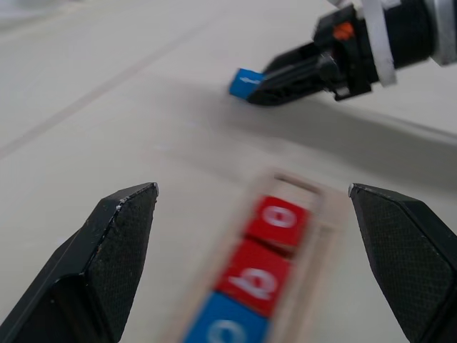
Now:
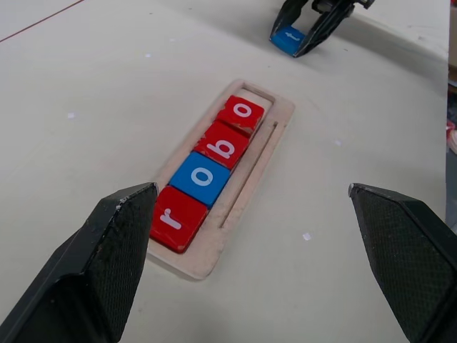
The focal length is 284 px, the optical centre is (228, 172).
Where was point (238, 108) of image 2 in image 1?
[274, 215]
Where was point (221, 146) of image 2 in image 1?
[253, 282]
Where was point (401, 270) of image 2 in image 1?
on the gripper
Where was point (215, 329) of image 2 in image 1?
out of view
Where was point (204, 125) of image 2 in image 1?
[229, 243]
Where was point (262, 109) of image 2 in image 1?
[306, 211]
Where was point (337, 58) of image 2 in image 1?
[394, 121]
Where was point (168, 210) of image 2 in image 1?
out of view
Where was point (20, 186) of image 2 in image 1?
out of view
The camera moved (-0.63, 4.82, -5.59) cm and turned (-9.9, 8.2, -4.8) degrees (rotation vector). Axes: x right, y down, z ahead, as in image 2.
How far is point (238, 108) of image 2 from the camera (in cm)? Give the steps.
In image 1: (274, 215)
Lens distortion: small
Corrected for the turn = (274, 215) rotated by (9.9, -8.2, 4.8) degrees = (231, 167)
Parallax in y = 167 - 108 = 59 px
Pixels from centre = 167 - 172 = -5 px
Depth = (focal length × move down - pixels from centre × move ahead) / parallax = (284 × 4.82 - (-5) × (-5.59)) / 59 = (1368.88 - 27.95) / 59 = 1340.93 / 59 = 22.7 cm
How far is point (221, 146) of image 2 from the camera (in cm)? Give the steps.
In image 1: (253, 282)
Lens distortion: small
Corrected for the turn = (253, 282) rotated by (9.9, -8.2, 4.8) degrees = (205, 229)
Parallax in y = 229 - 146 = 83 px
Pixels from centre = 229 - 172 = 57 px
Depth = (focal length × move down - pixels from centre × move ahead) / parallax = (284 × 4.82 - 57 × (-5.59)) / 83 = (1368.88 - (-318.63)) / 83 = 1687.51 / 83 = 20.3 cm
